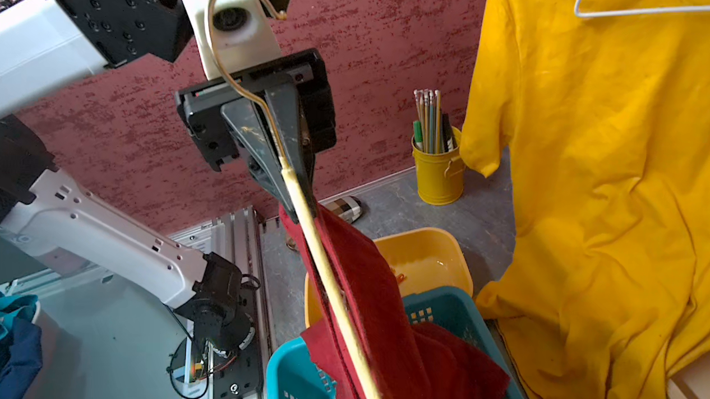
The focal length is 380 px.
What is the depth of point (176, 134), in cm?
69.2
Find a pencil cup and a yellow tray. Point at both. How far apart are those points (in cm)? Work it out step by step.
Pencil cup: pixel (439, 168), depth: about 69.0 cm
Yellow tray: pixel (421, 253), depth: about 64.4 cm
Offset in the image plane: about 14.6 cm
Depth offset = 69.0 - 64.4 = 4.6 cm
Total distance = sqrt(offset in the image plane^2 + depth offset^2) = sqrt(14.6^2 + 4.6^2) = 15.3 cm
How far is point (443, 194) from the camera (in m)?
0.729
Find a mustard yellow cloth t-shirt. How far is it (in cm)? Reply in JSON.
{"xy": [697, 136], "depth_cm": 41.0}
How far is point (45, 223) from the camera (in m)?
0.398
